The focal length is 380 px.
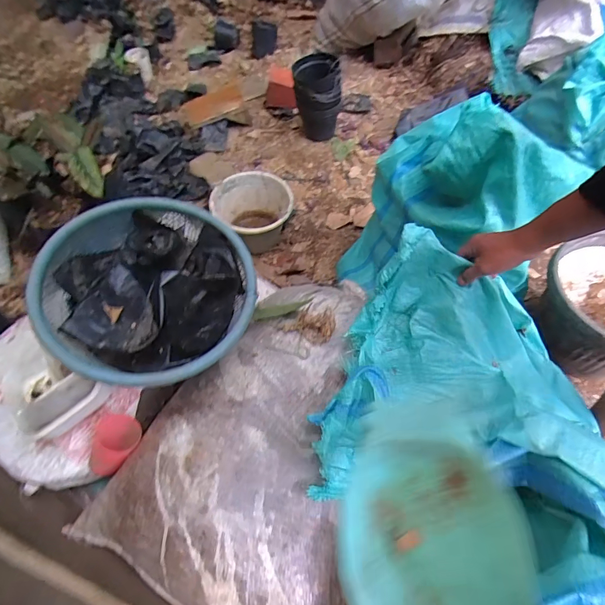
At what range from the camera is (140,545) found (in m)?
0.584

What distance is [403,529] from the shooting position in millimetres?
391

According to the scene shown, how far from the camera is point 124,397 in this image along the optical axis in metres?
0.755

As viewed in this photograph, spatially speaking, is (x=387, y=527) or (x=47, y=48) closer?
(x=387, y=527)

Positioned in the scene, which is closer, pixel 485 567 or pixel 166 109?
pixel 485 567

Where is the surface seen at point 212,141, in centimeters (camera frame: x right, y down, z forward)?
(-35.9, -64.5, 150.8)

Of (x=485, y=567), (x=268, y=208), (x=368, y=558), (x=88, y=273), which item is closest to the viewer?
(x=485, y=567)

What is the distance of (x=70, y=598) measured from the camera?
1.359 feet

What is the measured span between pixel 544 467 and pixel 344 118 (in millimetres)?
1433

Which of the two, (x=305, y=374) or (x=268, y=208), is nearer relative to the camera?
(x=305, y=374)

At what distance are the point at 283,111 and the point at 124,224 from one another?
109.7 cm

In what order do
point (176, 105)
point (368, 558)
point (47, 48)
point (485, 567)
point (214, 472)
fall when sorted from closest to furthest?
point (485, 567) < point (368, 558) < point (214, 472) < point (176, 105) < point (47, 48)

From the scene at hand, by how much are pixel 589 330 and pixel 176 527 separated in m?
0.863

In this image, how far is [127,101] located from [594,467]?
1939mm

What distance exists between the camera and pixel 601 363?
83.9 cm

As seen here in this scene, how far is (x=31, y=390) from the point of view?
2.463 ft

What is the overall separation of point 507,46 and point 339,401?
1561 mm

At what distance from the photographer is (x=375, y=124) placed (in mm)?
1523

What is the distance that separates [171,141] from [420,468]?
1461 mm

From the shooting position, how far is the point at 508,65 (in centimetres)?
141.8

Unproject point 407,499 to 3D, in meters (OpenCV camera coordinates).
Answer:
(0.110, 0.207, 0.395)

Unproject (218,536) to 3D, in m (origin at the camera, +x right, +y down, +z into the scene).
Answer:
(-0.127, 0.356, 0.572)

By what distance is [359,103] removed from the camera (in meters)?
1.613
